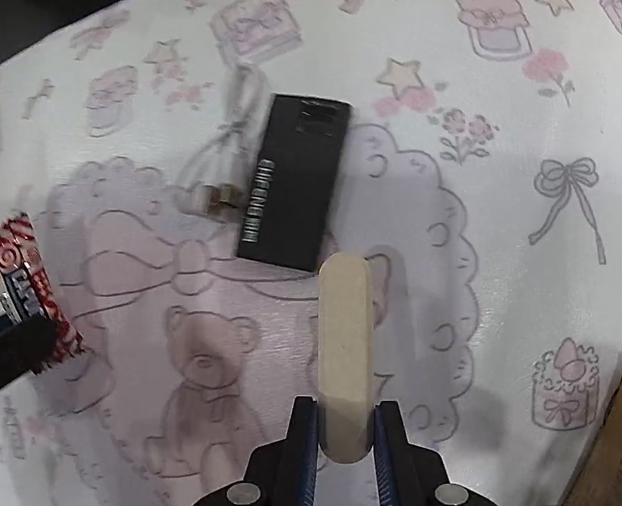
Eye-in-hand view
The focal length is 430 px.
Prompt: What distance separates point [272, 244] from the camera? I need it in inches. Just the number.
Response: 7.7

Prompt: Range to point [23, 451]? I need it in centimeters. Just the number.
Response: 22.2

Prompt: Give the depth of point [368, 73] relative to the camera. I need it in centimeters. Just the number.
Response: 19.2

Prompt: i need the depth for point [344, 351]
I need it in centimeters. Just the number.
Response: 11.9

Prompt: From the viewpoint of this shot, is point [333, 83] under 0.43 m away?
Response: Yes.

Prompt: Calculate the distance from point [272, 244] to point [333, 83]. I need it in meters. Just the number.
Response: 0.083

